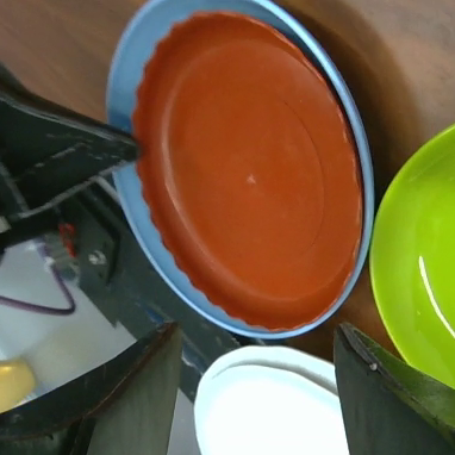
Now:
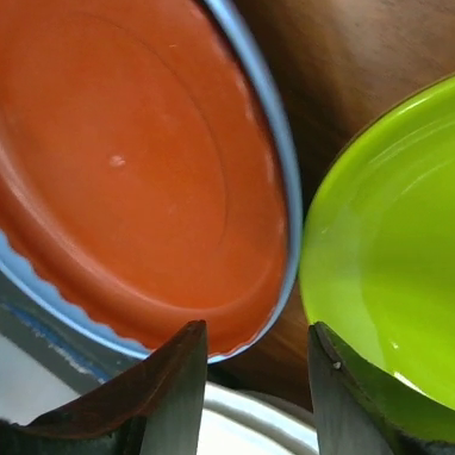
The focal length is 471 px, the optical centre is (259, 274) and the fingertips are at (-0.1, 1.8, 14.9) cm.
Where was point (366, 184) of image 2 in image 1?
[420, 191]
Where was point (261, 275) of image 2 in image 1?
[338, 268]
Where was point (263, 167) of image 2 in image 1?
[351, 182]
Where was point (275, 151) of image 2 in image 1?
[360, 170]
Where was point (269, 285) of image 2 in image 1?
[341, 276]
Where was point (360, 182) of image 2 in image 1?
[414, 191]
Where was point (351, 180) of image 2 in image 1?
[407, 189]
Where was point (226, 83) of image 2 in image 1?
[333, 125]
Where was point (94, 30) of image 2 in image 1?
[253, 94]
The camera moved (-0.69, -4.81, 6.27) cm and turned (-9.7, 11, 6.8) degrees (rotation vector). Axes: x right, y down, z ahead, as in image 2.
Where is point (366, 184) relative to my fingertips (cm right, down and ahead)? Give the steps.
Match in image 1: (420, 191)
Lens distortion: small
Corrected for the turn = (420, 191) rotated by (9.7, -11, -6.8) degrees = (314, 97)
Disparity in y = 97 − 184 = -87 px
Pixels from centre = 97 − 274 = -177 px
Depth = (focal length × move down − pixels from centre × move ahead) / disparity = (471 × (-4.81) − (-177) × 6.27) / (-87) = (-2265.51 − (-1109.79)) / (-87) = -1155.72 / (-87) = 13.3 cm
Right of the camera = (x − centre x) × depth / focal length = (366 − 259) × 13.3 / 471 = 3.0 cm
Down from the camera = (y − centre y) × depth / focal length = (184 − 274) × 13.3 / 471 = -2.5 cm
From the fingertips = (right, down, depth) − fingertips = (3.0, -2.5, 13.3) − (-0.1, 1.8, 14.9) = (3.1, -4.3, -1.6) cm
Between the fingers? no
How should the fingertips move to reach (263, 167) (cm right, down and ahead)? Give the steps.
Match in image 1: (351, 182)
Lens distortion: small
Corrected for the turn = (351, 182) rotated by (9.7, -11, -6.8) degrees = (245, 92)
Disparity in y = 92 − 167 = -75 px
Pixels from centre = 92 − 274 = -182 px
Depth = (focal length × move down − pixels from centre × move ahead) / disparity = (471 × (-4.81) − (-182) × 6.27) / (-75) = (-2265.51 − (-1141.14)) / (-75) = -1124.37 / (-75) = 15.0 cm
Right of the camera = (x − centre x) × depth / focal length = (263 − 259) × 15.0 / 471 = 0.1 cm
Down from the camera = (y − centre y) × depth / focal length = (167 − 274) × 15.0 / 471 = -3.4 cm
From the fingertips = (right, down, depth) − fingertips = (0.1, -3.4, 15.0) − (-0.1, 1.8, 14.9) = (0.2, -5.2, 0.1) cm
Between the fingers? no
